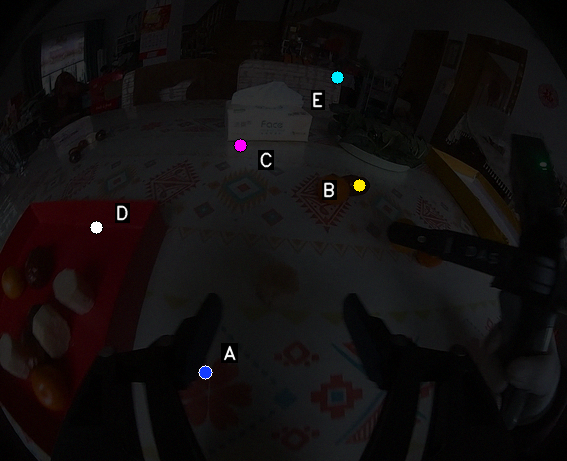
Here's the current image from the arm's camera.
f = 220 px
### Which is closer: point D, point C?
Point D.

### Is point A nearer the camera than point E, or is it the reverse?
Point A.

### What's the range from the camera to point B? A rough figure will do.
25 centimetres.

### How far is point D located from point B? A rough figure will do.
31 centimetres.

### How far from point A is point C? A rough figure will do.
31 centimetres.

